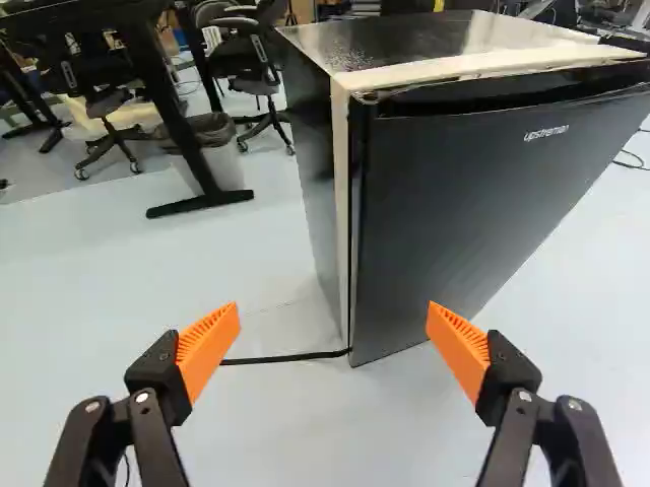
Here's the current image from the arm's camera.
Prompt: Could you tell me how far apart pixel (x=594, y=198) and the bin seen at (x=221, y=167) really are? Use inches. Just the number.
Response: 79.0

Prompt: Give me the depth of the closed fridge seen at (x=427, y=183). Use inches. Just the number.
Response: 11.3

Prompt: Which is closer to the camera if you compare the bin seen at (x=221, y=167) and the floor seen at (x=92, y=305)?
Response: floor

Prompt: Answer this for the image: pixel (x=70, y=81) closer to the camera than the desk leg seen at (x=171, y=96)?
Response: Nope.

